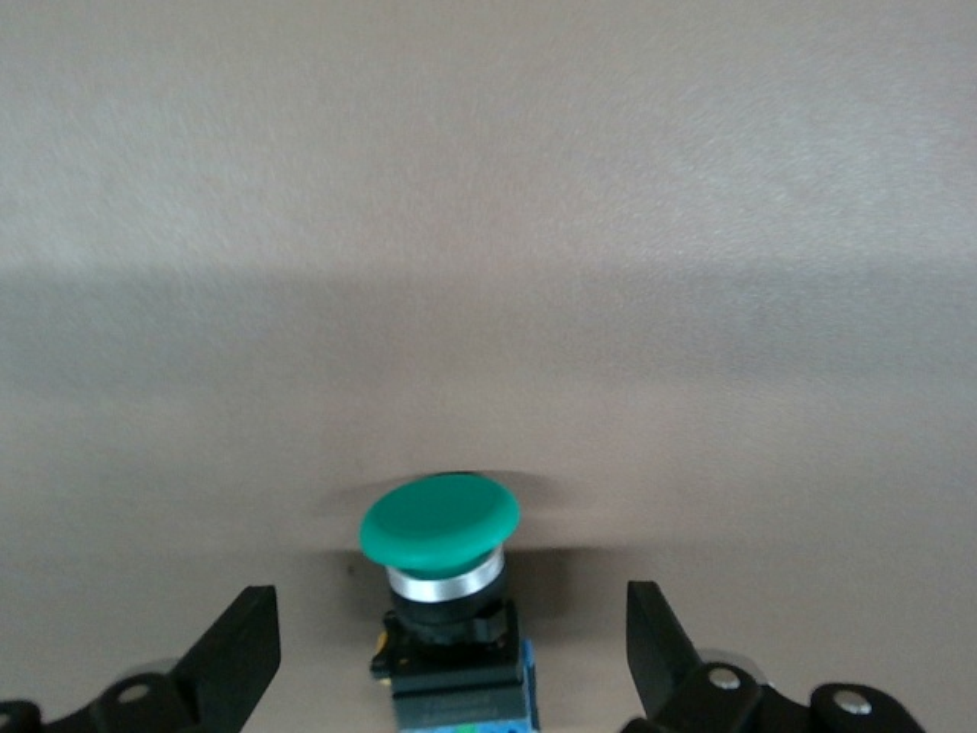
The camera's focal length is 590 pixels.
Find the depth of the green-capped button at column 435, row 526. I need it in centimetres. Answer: 13.7 centimetres
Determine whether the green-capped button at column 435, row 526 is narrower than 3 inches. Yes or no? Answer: yes
